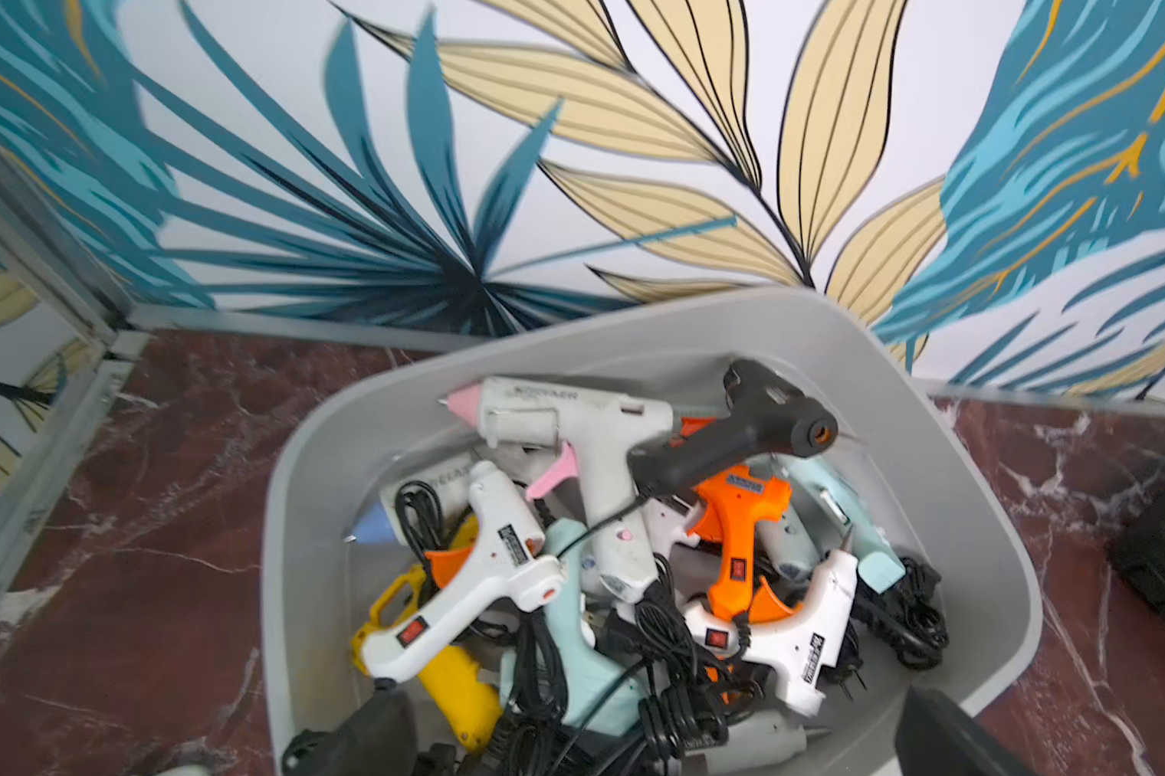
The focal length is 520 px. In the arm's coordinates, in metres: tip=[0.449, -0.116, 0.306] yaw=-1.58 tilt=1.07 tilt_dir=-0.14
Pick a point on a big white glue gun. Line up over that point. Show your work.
Big white glue gun: at (504, 571)
Going straight down, the gripper lands at: (555, 759)
Gap right in the picture ≈ -0.041 m
Gap up in the picture ≈ 0.086 m
Picture right, in the arm's axes = (cos(yaw), sin(yaw)) = (cos(-1.58), sin(-1.58)) = (-0.009, -1.000)
Picture up, in the arm's axes = (-sin(yaw), cos(yaw)) = (1.000, -0.009)
Move = gap right × picture right + gap up × picture up = -0.041 × (-0.009, -1.000) + 0.086 × (1.000, -0.009) = (0.086, 0.040) m
Goal = tip + move = (0.449, -0.116) + (0.086, 0.040) = (0.535, -0.076) m
Distance to move = √(0.086² + 0.040²) = 0.095 m
Already lined up (within 0.02 m)? 0.095 ≥ 0.02, so no
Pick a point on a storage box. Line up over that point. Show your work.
Storage box: at (657, 351)
Going straight down, the gripper lands at: (555, 759)
Gap right in the picture ≈ 0.056 m
Gap up in the picture ≈ 0.278 m
Picture right, in the arm's axes = (cos(yaw), sin(yaw)) = (cos(-1.58), sin(-1.58)) = (-0.009, -1.000)
Picture up, in the arm's axes = (-sin(yaw), cos(yaw)) = (1.000, -0.009)
Move = gap right × picture right + gap up × picture up = 0.056 × (-0.009, -1.000) + 0.278 × (1.000, -0.009) = (0.277, -0.059) m
Goal = tip + move = (0.449, -0.116) + (0.277, -0.059) = (0.726, -0.175) m
Distance to move = √(0.277² + (-0.059)²) = 0.283 m
Already lined up (within 0.02 m)? 0.283 ≥ 0.02, so no
